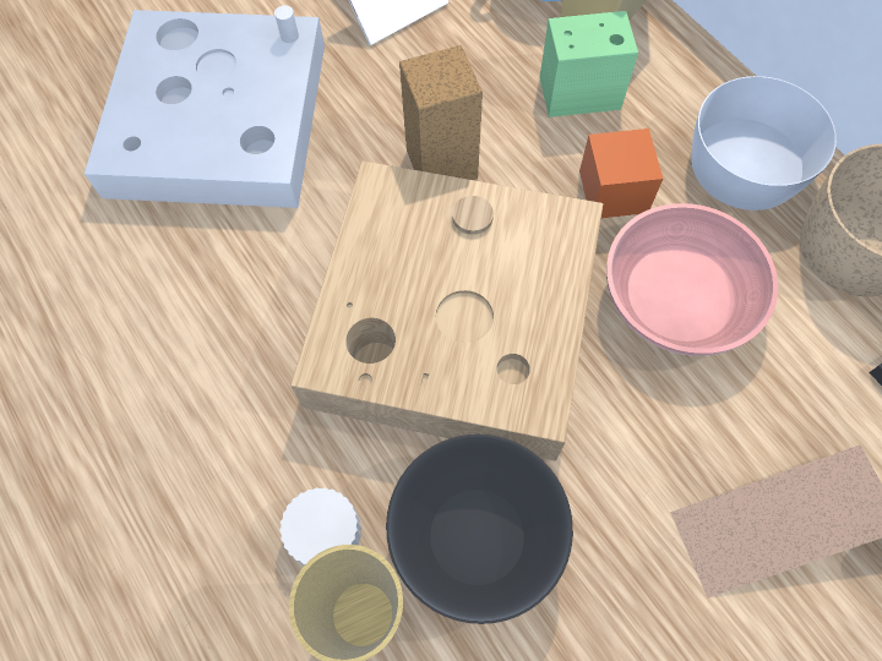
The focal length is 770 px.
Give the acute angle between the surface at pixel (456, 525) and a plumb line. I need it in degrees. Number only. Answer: 90
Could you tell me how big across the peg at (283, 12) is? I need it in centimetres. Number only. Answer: 1.7
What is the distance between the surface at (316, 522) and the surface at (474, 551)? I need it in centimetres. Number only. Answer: 11.9
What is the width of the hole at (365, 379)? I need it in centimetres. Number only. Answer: 1.0
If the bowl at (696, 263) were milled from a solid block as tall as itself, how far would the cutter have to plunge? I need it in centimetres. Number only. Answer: 3.3
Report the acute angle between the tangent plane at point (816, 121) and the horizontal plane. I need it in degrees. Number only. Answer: 83
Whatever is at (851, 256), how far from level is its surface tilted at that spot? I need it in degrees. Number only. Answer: 87
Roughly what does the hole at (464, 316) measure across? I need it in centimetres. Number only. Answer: 4.5
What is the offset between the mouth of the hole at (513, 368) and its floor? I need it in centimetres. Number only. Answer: 1.1
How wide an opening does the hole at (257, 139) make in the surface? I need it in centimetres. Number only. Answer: 3.1
